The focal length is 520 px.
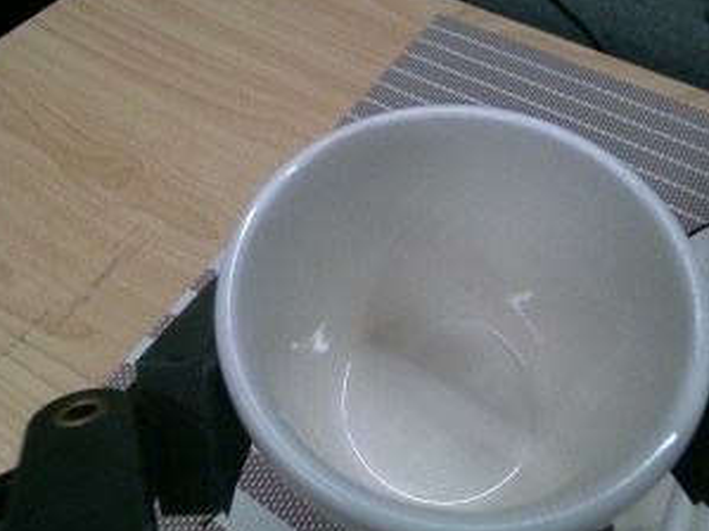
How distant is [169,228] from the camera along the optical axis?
0.724ft

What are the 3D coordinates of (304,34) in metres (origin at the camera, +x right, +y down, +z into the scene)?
(-0.026, -0.124, 0.276)

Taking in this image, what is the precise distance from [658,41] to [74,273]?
1436mm

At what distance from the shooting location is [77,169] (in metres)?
0.241

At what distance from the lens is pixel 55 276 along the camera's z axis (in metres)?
0.214

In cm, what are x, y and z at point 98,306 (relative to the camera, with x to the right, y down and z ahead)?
(-9.7, 1.6, 20.5)

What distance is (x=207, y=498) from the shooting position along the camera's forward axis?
7.2 cm

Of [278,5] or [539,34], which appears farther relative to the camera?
[278,5]

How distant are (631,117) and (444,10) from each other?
0.118 metres

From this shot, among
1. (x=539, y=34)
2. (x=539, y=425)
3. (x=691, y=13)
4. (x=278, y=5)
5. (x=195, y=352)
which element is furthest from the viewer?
(x=691, y=13)

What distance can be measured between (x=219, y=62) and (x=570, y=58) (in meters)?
0.180

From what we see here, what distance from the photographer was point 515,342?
0.098m

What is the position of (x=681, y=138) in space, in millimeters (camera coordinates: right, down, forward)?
(150, -58, 222)

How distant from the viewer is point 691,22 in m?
1.237

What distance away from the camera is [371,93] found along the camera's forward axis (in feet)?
0.823

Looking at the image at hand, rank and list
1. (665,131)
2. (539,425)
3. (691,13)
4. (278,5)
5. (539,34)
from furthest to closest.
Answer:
(691,13)
(278,5)
(539,34)
(665,131)
(539,425)

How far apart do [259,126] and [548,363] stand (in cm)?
19.2

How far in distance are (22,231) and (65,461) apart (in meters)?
0.202

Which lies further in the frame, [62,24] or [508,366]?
[62,24]

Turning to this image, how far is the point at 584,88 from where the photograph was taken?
0.242 meters

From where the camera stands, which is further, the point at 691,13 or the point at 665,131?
the point at 691,13

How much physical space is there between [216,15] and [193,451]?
27.9 centimetres

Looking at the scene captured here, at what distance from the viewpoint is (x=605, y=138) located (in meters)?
0.226
